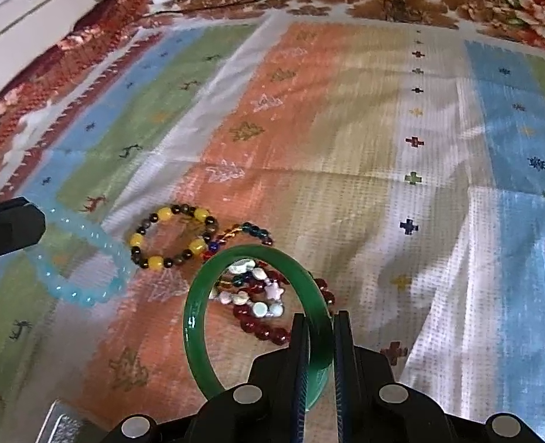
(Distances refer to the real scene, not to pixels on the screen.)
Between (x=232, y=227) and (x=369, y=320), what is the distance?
0.486 feet

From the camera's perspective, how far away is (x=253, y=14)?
68.3cm

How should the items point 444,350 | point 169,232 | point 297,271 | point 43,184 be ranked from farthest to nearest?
point 43,184, point 169,232, point 444,350, point 297,271

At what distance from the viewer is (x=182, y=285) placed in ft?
0.976

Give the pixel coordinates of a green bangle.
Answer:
(199, 320)

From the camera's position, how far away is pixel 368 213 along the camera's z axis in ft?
1.008

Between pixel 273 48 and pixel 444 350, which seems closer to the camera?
pixel 444 350

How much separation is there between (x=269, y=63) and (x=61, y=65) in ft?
1.906

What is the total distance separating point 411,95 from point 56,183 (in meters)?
0.481

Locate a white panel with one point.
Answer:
(6, 27)

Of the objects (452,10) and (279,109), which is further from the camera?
(452,10)

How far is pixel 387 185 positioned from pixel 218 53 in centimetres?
41.8

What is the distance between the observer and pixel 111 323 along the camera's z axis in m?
0.279

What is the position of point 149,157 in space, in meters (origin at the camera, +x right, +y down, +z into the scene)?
(-0.150, -0.077, 0.414)

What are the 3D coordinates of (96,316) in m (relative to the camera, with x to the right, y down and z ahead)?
(-0.158, 0.081, 0.285)

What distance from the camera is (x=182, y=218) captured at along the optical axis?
345 millimetres

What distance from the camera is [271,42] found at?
0.570 m

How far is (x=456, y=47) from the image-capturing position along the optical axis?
503 mm

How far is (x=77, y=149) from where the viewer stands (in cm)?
46.5
